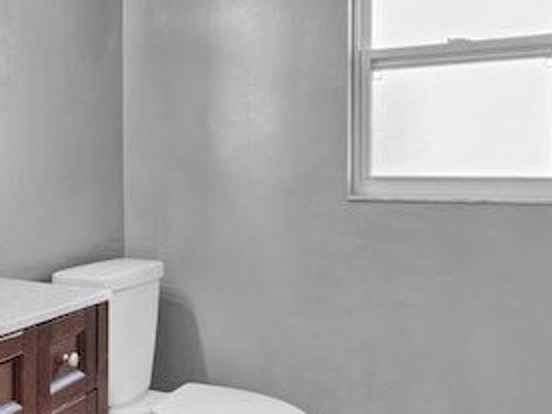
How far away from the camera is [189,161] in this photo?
2464 mm

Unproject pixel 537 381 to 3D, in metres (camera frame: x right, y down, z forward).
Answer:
(0.75, 0.51, 2.16)

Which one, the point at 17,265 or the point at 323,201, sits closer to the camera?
the point at 17,265

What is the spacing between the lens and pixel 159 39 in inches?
97.3

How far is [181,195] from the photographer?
8.14ft

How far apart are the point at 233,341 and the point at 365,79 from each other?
3.42 ft

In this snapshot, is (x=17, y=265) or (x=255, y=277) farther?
(x=255, y=277)

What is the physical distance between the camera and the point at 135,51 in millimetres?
2511

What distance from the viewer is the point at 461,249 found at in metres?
2.21

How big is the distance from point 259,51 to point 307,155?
0.41 metres

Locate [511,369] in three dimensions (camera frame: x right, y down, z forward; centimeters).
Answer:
(69, 48, 218)

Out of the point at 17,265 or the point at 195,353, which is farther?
the point at 195,353

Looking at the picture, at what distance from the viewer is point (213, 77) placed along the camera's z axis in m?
2.41

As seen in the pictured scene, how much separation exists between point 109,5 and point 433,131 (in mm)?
1257

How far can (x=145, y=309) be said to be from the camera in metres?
2.25

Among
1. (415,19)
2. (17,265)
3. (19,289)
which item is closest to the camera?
(19,289)

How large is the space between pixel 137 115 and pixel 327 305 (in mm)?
1007

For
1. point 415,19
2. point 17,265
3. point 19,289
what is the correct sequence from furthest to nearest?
point 415,19 → point 17,265 → point 19,289

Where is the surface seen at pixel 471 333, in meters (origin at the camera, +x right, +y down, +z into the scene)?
(0.58, 0.39, 2.21)

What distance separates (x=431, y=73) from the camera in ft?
7.57

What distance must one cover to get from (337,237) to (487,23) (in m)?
0.83

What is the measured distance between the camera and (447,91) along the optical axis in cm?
230

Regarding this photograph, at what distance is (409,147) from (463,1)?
0.50 m
